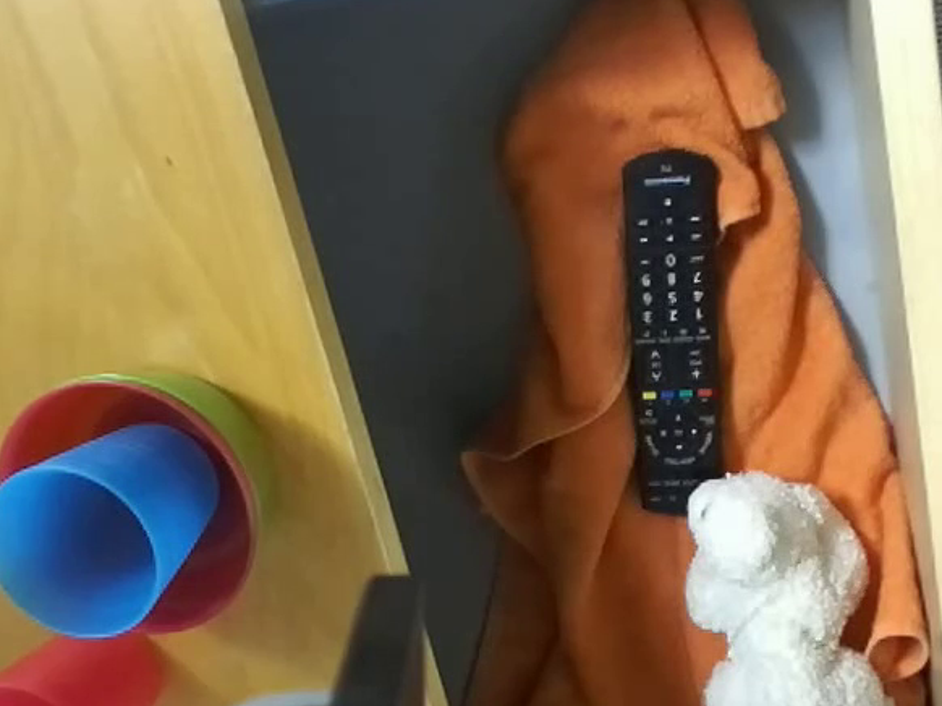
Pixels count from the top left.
### Would you say the black remote is wider than 8.5 cm?
(A) Yes (B) No
B

### Give an estimate of the overall length of the black remote.
(A) 192.1 cm (B) 20.9 cm (C) 43.8 cm (D) 91.7 cm
B

### What's the depth of the white plush toy in this frame?
(A) 40.9 cm (B) 66.1 cm
B

